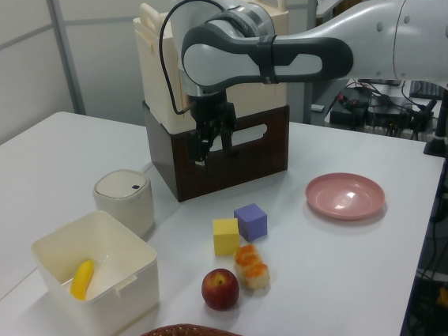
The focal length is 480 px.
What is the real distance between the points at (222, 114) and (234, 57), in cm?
22.2
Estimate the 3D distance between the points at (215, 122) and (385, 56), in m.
0.380
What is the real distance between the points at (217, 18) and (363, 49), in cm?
23.0
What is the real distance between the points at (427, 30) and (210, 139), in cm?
43.7
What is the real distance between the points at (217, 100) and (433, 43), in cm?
39.0
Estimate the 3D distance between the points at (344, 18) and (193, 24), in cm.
25.6
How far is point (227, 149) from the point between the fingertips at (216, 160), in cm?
4.3
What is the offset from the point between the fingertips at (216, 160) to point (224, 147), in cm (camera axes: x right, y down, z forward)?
1.6, -2.8, 3.0
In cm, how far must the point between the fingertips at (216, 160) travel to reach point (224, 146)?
4.4
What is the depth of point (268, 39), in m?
0.670
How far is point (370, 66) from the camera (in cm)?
64.2
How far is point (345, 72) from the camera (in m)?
0.649
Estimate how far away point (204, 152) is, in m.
0.930
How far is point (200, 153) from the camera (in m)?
0.916
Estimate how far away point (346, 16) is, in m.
0.645
